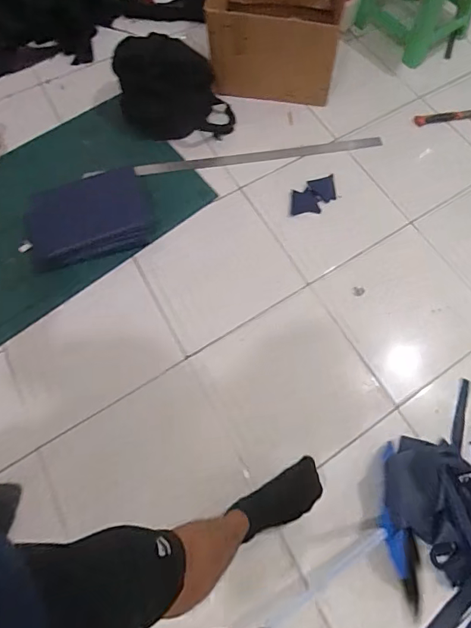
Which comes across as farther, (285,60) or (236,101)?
(236,101)

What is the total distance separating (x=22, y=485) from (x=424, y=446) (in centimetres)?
95.9

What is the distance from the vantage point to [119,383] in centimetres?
128.1

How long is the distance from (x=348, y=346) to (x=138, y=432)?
59.2 centimetres

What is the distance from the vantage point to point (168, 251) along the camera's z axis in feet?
4.505

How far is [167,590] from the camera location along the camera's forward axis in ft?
2.282

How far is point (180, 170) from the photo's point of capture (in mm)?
1438

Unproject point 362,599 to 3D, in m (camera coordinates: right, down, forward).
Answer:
(0.281, 0.591, 1.089)

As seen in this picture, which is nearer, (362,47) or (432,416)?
(432,416)

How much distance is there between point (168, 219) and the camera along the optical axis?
4.608 feet

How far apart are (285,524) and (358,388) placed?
0.359 metres

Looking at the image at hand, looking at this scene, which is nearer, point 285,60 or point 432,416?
point 432,416

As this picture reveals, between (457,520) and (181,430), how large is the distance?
0.673 m

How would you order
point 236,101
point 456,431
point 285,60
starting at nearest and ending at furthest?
point 456,431
point 285,60
point 236,101

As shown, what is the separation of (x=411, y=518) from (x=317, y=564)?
0.231 m

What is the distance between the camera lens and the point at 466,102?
1456mm

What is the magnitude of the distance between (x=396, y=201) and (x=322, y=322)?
479 millimetres

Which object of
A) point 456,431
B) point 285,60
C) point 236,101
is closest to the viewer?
point 456,431

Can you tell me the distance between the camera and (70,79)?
1.547 meters

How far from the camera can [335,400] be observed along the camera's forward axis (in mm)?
1234

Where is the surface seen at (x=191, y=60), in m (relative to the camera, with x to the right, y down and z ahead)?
(-0.149, -0.832, 1.341)

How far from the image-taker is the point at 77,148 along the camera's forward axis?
1482mm

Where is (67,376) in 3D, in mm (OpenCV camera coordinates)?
(-441, 146, 1300)
